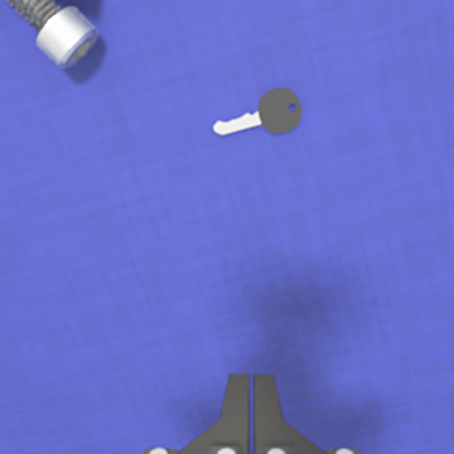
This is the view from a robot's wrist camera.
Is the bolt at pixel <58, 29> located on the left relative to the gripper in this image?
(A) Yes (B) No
(A) Yes
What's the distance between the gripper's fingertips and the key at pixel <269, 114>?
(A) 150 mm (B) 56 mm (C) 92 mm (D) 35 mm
(A) 150 mm
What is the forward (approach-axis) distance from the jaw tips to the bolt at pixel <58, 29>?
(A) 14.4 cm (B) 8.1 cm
(A) 14.4 cm
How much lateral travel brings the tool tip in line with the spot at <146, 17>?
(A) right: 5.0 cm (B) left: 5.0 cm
(B) left: 5.0 cm
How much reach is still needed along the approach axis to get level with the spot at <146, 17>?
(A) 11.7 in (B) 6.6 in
(B) 6.6 in
